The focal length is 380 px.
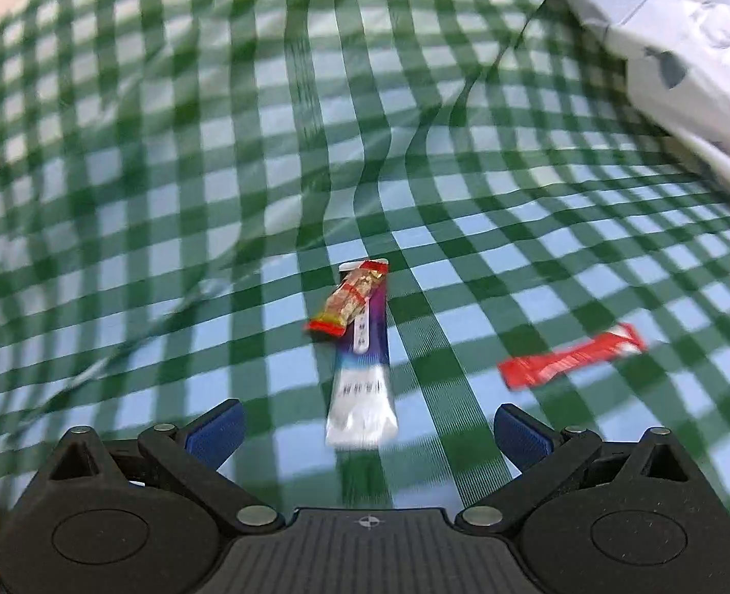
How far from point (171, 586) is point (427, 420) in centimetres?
17.1

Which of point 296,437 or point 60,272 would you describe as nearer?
point 296,437

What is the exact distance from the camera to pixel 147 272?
302mm

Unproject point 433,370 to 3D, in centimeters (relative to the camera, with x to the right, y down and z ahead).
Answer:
(4.0, 4.3, 21.8)

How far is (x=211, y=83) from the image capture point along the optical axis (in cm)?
30.5

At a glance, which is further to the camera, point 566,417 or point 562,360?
point 562,360

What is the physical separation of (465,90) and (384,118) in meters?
0.103

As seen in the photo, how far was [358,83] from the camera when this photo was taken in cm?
34.0

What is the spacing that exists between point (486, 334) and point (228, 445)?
6.84 inches

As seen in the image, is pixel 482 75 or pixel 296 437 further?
pixel 482 75

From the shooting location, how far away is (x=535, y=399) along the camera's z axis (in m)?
0.190

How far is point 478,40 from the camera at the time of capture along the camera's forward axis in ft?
1.171

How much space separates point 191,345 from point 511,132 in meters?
0.390

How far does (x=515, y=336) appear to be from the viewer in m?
0.227

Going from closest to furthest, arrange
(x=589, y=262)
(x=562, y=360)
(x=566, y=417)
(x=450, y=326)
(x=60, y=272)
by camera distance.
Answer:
(x=566, y=417)
(x=562, y=360)
(x=450, y=326)
(x=589, y=262)
(x=60, y=272)

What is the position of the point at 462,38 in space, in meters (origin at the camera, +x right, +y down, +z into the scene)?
(0.108, -0.295, 0.353)

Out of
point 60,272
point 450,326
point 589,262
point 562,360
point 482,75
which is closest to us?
point 562,360

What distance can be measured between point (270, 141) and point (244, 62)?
0.091m

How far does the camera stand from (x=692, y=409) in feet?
0.505

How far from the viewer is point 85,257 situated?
301 mm

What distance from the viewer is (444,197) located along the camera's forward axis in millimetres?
363

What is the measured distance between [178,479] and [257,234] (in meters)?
0.266

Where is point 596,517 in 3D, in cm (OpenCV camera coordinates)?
(3.9, 3.6, 4.8)
